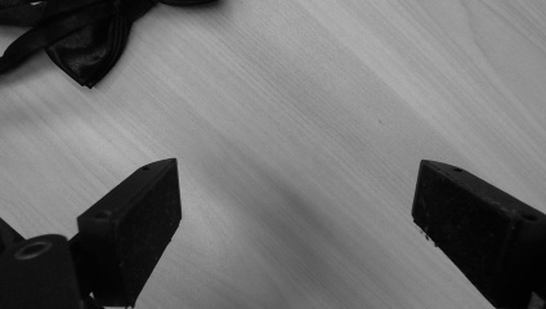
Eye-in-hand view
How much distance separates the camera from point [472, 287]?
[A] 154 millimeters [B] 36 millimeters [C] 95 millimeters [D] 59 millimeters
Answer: [A] 154 millimeters
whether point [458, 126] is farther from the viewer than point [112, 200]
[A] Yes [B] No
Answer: [A] Yes
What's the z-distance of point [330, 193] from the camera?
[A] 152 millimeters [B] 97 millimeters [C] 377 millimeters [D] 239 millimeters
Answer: [A] 152 millimeters
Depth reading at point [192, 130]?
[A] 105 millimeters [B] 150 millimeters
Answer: [B] 150 millimeters
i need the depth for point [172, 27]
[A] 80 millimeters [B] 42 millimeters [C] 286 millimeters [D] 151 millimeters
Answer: [D] 151 millimeters
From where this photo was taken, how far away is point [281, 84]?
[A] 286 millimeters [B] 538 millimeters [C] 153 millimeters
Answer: [C] 153 millimeters
